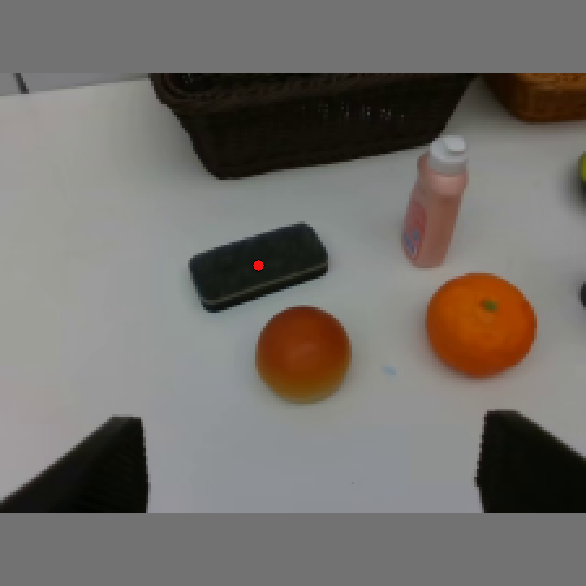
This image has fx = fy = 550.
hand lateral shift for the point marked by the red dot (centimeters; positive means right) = -3
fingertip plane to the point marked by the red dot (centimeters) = 29
